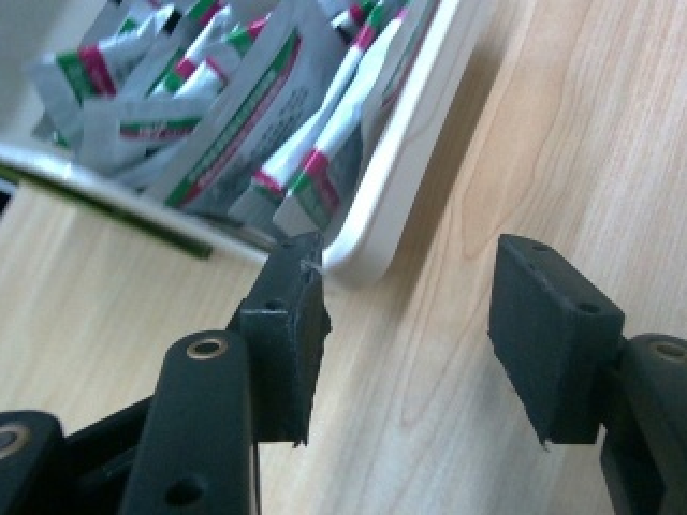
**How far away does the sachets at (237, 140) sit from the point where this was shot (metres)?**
Looks like 0.148 metres.

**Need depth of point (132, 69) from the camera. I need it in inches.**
I'd say 6.7 inches.

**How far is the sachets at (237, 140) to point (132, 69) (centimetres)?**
Close to 5.6 centimetres.

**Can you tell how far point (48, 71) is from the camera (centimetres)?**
The depth is 16.3 centimetres.

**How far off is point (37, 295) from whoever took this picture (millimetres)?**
It's about 345 millimetres away.

